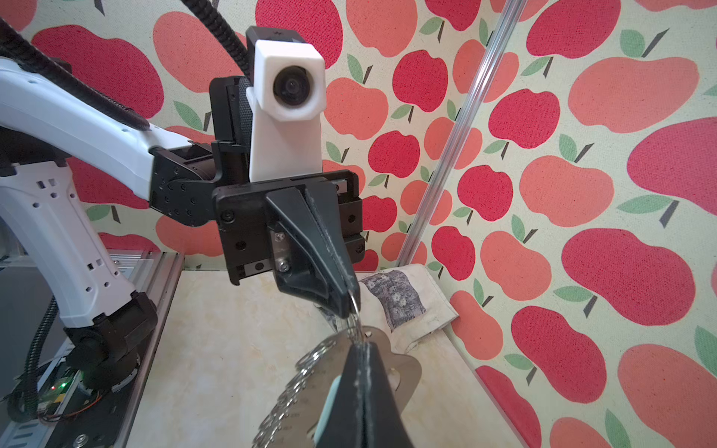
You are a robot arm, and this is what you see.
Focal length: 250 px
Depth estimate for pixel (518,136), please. 64.3 centimeters
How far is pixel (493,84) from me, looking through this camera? 71.5 centimeters
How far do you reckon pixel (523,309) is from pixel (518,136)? 40.3 centimeters
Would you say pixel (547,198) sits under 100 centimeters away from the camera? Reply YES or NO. YES
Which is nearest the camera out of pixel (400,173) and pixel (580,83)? Pixel (580,83)
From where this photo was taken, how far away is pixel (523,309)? 60.4 centimeters
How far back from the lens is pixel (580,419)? 49.4 centimeters
